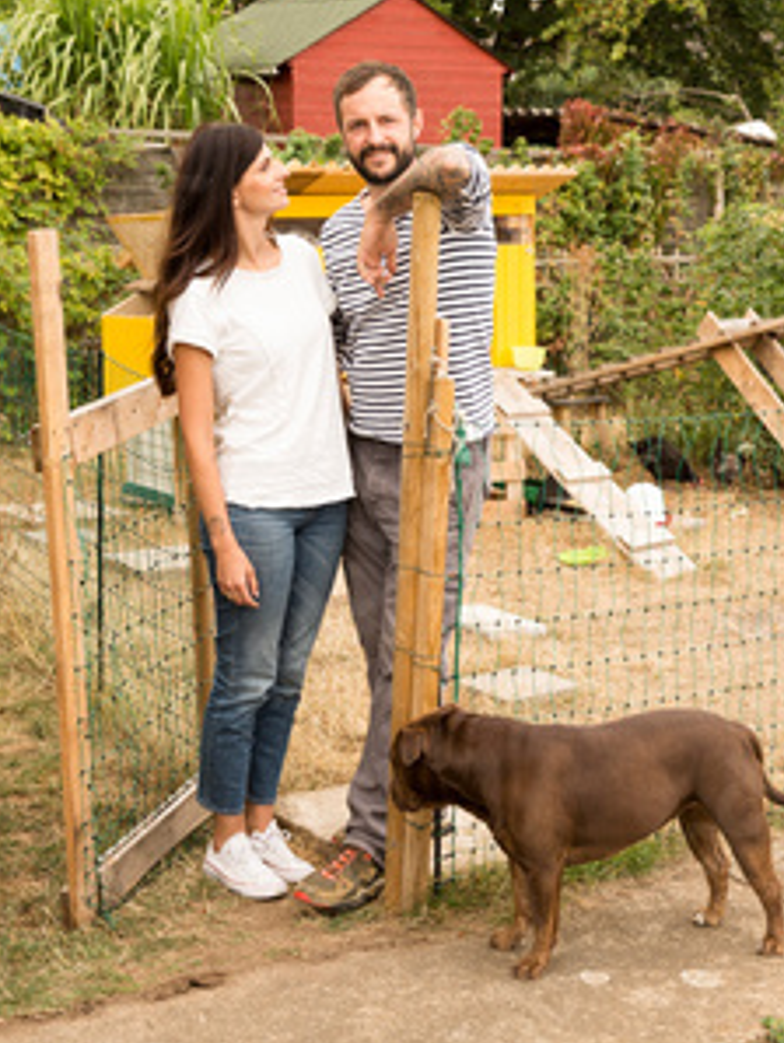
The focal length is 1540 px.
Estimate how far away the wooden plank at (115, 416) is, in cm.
389.5
